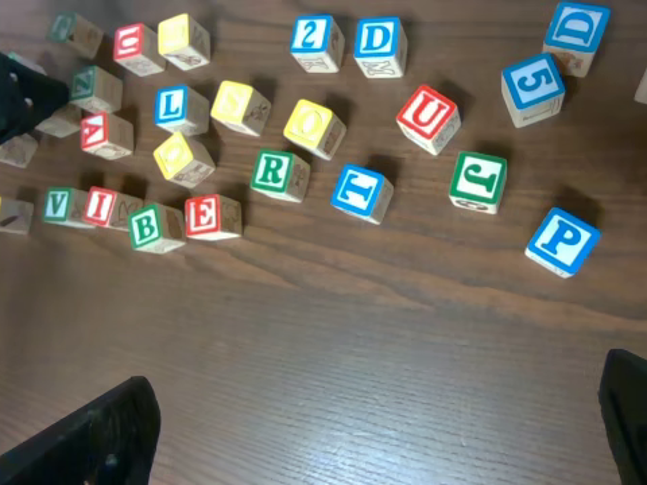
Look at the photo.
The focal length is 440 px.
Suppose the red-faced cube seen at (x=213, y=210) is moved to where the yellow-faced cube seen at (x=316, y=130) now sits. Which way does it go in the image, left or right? right
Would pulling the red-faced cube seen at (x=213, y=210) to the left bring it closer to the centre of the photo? no
